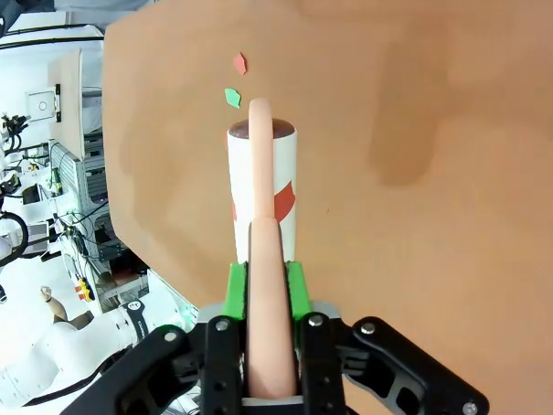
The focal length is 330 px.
Q: State how much farther from the camera the point at (172, 196) is than the scraps at (233, 98). Use inches.
A: 6.9
Q: distance camera the point at (243, 45)
Use inches.
A: 15.9
Q: At what distance from the camera does the lint roller at (262, 179) appear, in inches?
A: 6.4
